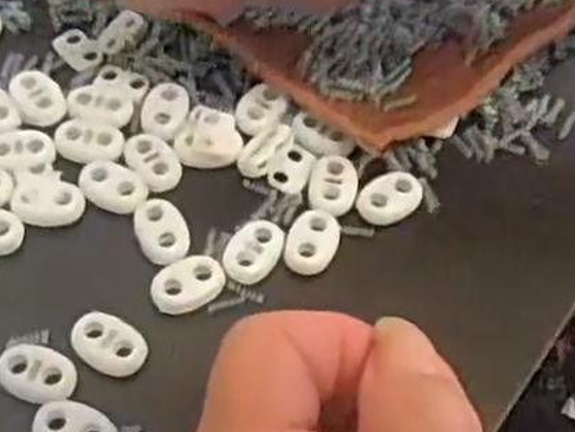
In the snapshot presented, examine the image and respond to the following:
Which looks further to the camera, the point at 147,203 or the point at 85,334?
the point at 147,203

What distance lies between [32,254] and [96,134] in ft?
0.157

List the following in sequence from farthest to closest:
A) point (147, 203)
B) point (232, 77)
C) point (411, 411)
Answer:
point (232, 77)
point (147, 203)
point (411, 411)

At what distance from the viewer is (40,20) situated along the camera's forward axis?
0.332 m

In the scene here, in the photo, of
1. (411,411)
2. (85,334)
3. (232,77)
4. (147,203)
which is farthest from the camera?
(232,77)

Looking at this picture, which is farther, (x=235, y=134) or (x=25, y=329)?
(x=235, y=134)

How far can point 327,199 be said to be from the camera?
29.1 cm

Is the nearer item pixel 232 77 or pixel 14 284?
pixel 14 284

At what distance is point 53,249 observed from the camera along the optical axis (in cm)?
27.6

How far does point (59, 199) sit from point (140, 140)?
0.111 feet

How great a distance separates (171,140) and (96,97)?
0.030 metres

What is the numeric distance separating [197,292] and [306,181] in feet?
0.184

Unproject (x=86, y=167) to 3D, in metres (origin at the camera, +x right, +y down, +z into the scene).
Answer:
(-0.064, -0.016, 0.289)

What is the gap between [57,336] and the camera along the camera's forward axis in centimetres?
25.7

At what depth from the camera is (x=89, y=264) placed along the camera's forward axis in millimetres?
274

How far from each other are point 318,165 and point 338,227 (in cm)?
2.5

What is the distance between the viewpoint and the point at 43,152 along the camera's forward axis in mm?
292

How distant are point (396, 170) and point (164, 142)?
77 mm

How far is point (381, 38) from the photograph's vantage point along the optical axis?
328mm

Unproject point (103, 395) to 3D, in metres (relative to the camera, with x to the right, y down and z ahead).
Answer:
(-0.051, 0.050, 0.249)

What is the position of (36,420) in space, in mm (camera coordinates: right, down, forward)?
(-67, 55, 240)

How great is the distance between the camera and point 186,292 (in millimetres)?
266

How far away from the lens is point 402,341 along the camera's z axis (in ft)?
0.639
